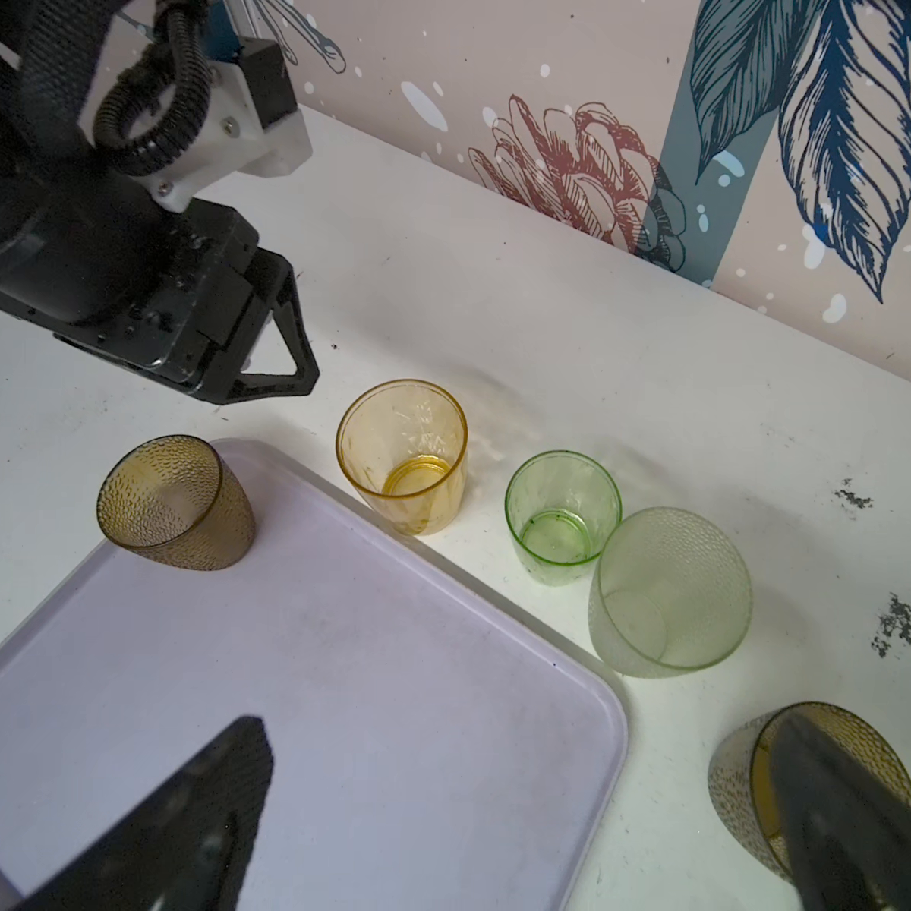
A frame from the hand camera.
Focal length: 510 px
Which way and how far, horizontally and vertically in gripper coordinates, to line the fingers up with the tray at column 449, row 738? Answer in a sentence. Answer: In the gripper's own frame, pointing the fingers straight at the tray at column 449, row 738 calls for a shift of 4.3 centimetres to the left and 21.4 centimetres down.
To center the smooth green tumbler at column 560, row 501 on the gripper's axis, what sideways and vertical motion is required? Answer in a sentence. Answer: To line the gripper up with the smooth green tumbler at column 560, row 501 in its own frame, it should move 3.4 centimetres to the right and 12.5 centimetres down.
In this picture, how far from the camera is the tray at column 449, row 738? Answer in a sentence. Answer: By my estimate, the tray is 32.6 centimetres from the camera.
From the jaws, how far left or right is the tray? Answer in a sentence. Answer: Compared with the fingertips, the tray sits off to the side by 4.3 centimetres to the left.
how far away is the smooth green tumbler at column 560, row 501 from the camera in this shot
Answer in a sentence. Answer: Looking through the camera, the smooth green tumbler at column 560, row 501 is about 39.4 centimetres away.
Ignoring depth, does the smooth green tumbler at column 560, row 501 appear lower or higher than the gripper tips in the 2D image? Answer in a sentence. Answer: In the 2D image, the smooth green tumbler at column 560, row 501 appears higher than the gripper tips.
